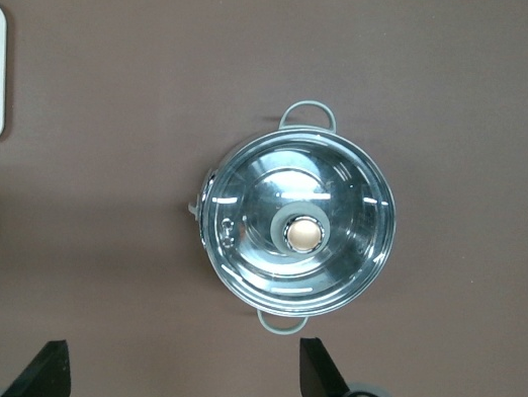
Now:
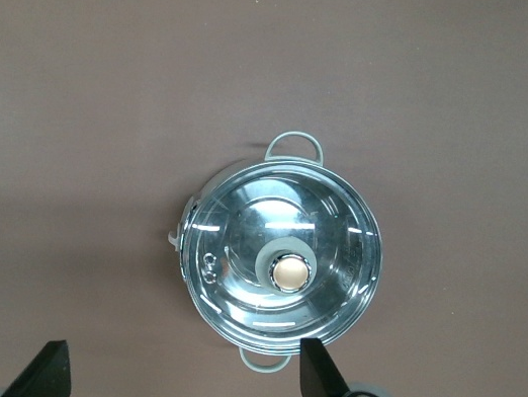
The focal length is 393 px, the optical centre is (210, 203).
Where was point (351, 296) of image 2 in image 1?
[366, 259]
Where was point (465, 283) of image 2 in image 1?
[485, 251]
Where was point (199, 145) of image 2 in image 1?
[217, 120]
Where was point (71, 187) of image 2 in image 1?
[97, 164]
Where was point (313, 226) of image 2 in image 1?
[328, 196]
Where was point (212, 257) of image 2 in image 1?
[230, 223]
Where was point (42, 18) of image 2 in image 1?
[66, 4]
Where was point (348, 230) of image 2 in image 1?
[363, 200]
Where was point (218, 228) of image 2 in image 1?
[236, 198]
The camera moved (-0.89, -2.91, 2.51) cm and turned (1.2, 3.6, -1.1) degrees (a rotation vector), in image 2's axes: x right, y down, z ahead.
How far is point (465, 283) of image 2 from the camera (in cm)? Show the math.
Match in image 1: (485, 251)
Lens distortion: small
Without the rotation = (485, 251) rotated by (-1.2, -3.6, 1.1) degrees = (449, 262)
Disparity in y = 262 - 283 = -21 px
Pixels from centre = 262 - 203 = 59 px
Depth = (focal length · move down - pixels from centre · move ahead) / disparity = (393 · (-2.91) - 59 · 2.51) / (-21) = (-1143.63 - 148.09) / (-21) = -1291.72 / (-21) = 61.5 cm
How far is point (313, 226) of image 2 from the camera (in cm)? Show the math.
Match in image 1: (328, 196)
Lens distortion: small
Without the rotation = (328, 196) rotated by (-1.2, -3.6, 1.1) degrees = (302, 206)
Disparity in y = 206 - 226 = -20 px
Pixels from centre = 206 - 203 = 3 px
Depth = (focal length · move down - pixels from centre · move ahead) / disparity = (393 · (-2.91) - 3 · 2.51) / (-20) = (-1143.63 - 7.53) / (-20) = -1151.16 / (-20) = 57.6 cm
